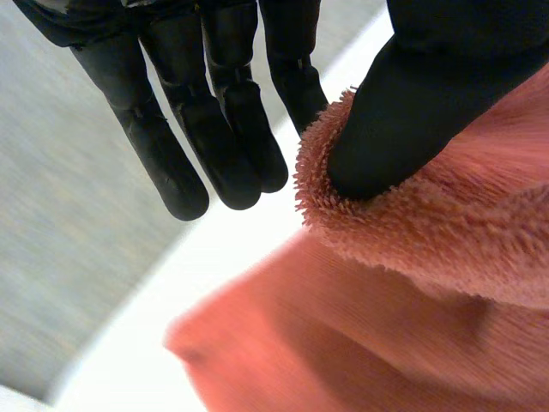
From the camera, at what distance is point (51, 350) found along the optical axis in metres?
0.560

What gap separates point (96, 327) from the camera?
585 mm

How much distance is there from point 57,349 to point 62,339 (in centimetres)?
1.9

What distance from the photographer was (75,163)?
535 mm

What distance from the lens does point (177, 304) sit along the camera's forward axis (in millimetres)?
447

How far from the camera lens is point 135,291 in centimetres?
60.3

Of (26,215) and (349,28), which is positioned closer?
(26,215)

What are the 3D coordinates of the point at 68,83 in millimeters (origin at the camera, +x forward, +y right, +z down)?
(515, -320, -193)

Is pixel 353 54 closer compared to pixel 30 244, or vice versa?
pixel 30 244

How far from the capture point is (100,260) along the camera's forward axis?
572 mm

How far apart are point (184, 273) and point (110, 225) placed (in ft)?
0.568

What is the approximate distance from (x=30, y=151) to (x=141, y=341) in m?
0.333

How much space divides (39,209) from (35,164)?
0.070 metres

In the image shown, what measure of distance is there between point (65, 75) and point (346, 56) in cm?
51.5

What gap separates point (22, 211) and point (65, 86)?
0.204 m

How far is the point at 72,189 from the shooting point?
1.767 ft

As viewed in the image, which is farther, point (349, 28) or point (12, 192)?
point (349, 28)

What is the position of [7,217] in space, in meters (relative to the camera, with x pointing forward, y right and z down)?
(0.508, -0.408, 0.013)

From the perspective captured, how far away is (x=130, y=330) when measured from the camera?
1.660ft

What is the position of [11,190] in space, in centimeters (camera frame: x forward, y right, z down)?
(50.5, -40.0, -2.8)

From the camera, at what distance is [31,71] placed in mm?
494

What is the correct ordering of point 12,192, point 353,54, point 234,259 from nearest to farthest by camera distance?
point 234,259, point 12,192, point 353,54

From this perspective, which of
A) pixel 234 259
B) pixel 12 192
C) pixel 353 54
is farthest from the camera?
pixel 353 54
